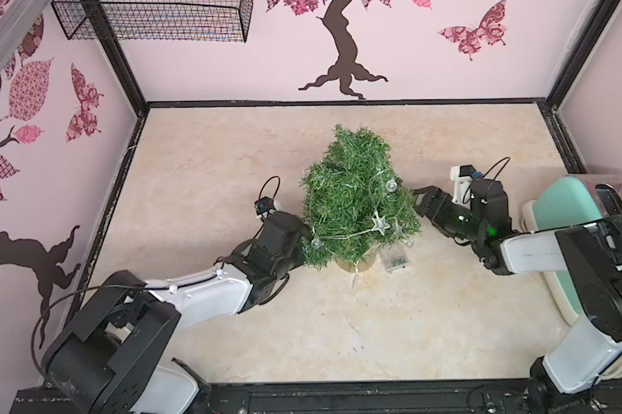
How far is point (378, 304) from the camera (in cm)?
88.0
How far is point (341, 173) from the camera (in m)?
0.713
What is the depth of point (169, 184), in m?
1.065
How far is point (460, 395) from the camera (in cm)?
77.6
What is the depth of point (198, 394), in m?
0.643
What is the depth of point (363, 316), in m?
0.866
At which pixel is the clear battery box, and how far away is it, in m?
(396, 259), 0.930 m
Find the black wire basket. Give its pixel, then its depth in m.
(214, 5), 0.817 m
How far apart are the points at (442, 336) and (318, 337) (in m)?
0.238
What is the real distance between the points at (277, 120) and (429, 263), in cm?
56.4
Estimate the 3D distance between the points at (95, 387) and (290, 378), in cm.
45.0
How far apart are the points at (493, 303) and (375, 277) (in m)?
0.241
